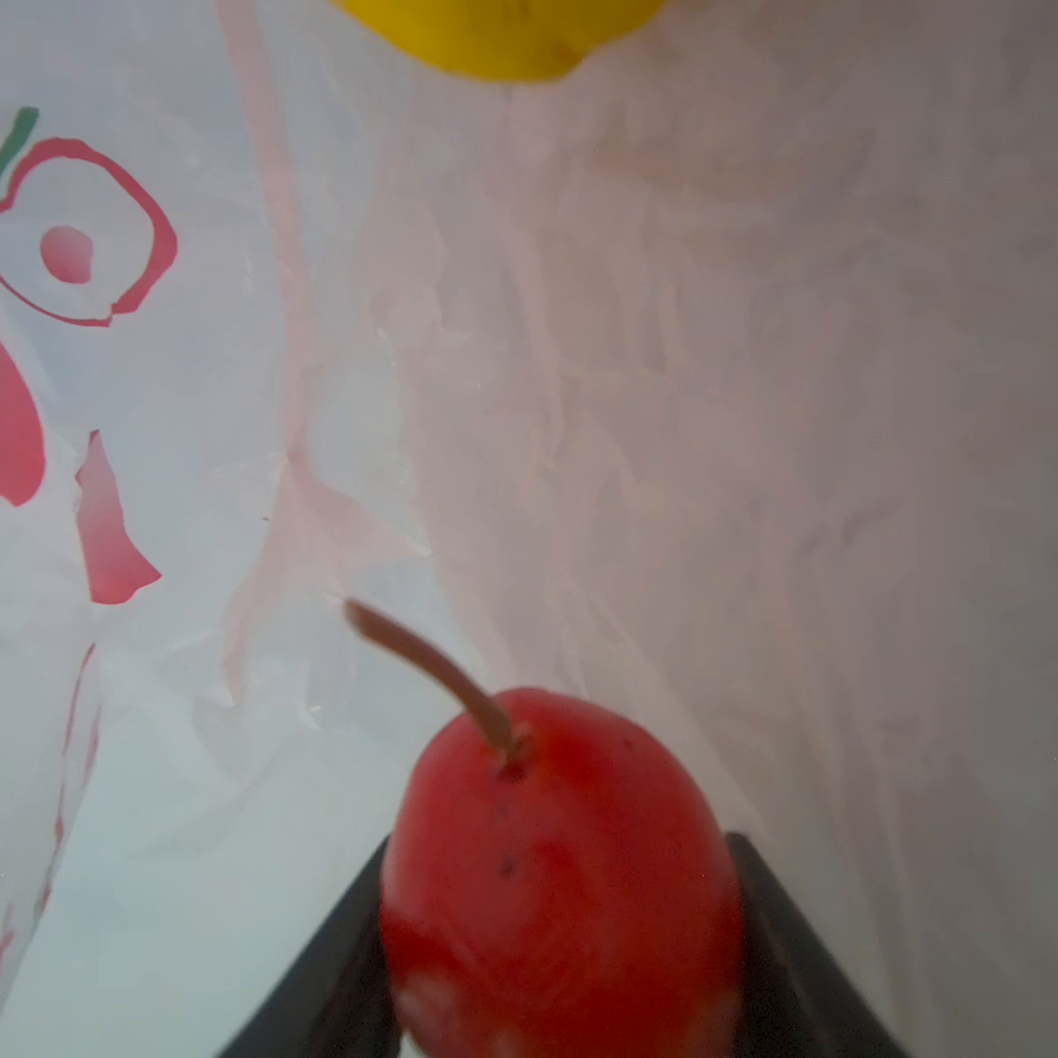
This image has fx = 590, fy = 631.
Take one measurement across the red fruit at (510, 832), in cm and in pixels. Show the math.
Real size ≈ 4.2 cm
Edges: (388, 845), (711, 811)
Size in pixels = sqrt((711 - 388)^2 + (845 - 811)^2) = 325 px
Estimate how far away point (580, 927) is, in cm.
6.4
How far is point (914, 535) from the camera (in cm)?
9.3
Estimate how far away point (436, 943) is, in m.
0.067
